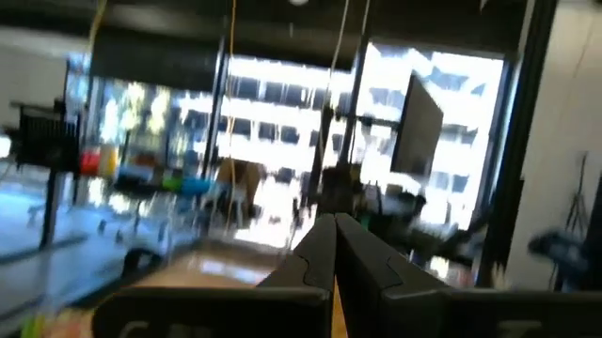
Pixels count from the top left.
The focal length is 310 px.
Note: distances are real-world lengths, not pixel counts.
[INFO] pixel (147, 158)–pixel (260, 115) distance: 1.4 m.
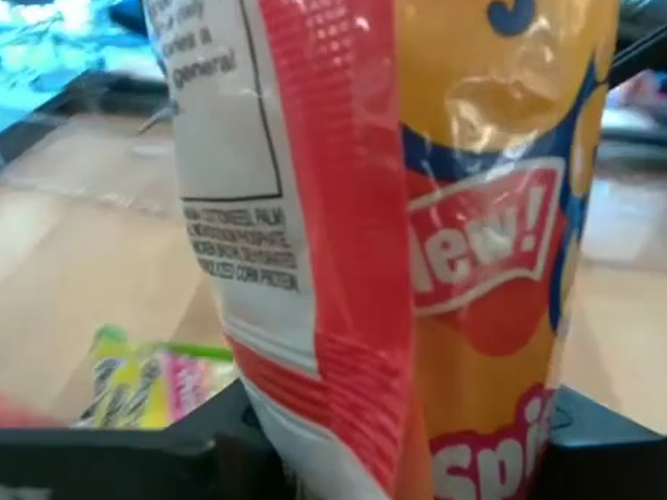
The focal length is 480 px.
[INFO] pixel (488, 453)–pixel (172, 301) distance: 0.3 m.
